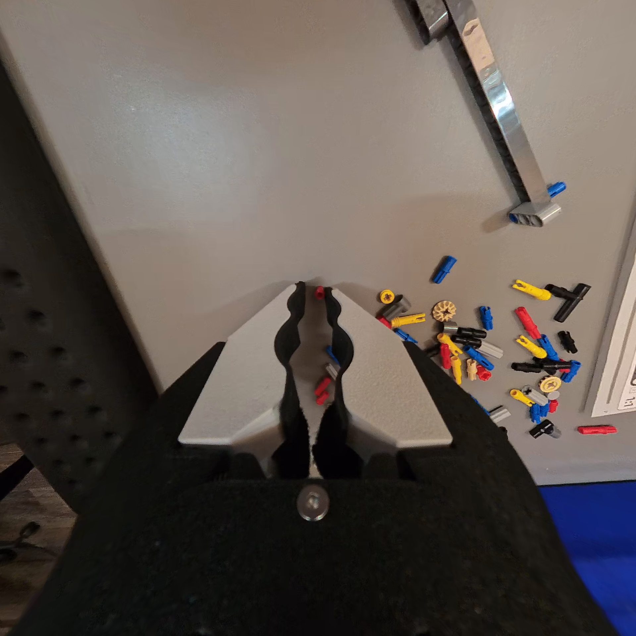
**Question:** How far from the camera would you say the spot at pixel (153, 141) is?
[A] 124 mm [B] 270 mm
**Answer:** A

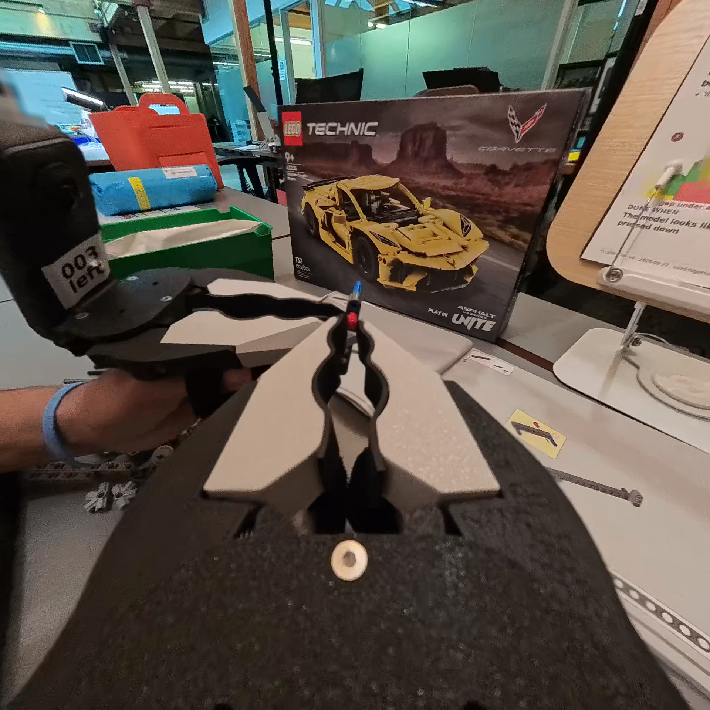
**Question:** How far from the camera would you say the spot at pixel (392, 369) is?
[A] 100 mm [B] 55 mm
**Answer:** A

